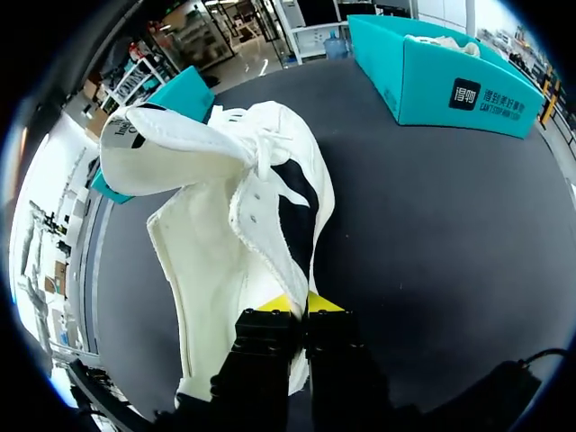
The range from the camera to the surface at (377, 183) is 207 millimetres.
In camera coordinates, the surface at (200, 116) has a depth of 382 millimetres.
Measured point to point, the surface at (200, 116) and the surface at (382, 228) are 483 millimetres apart.
